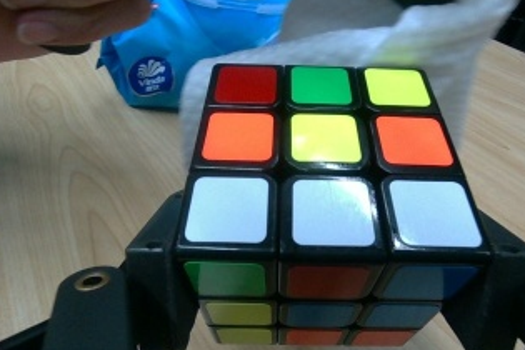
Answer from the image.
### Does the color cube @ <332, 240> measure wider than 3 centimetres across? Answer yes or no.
Yes.

